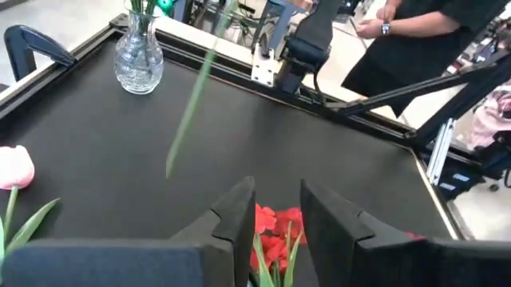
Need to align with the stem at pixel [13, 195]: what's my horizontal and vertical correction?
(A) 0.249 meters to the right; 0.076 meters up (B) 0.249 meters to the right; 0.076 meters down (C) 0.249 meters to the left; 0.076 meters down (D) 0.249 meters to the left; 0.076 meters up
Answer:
C
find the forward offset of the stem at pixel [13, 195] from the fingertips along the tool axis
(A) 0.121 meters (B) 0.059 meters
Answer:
A
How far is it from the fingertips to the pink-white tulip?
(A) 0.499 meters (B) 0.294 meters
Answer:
B
